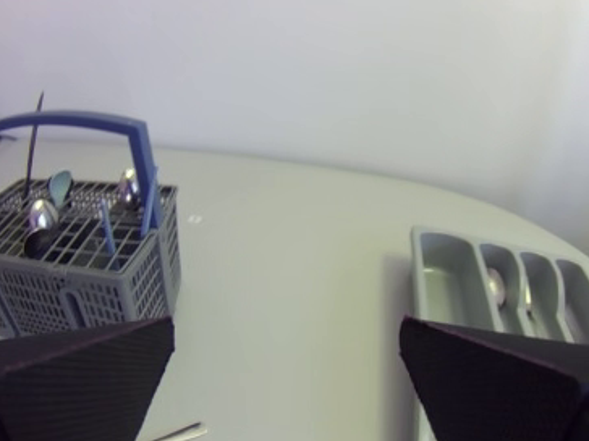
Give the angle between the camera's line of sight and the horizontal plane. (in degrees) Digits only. 31
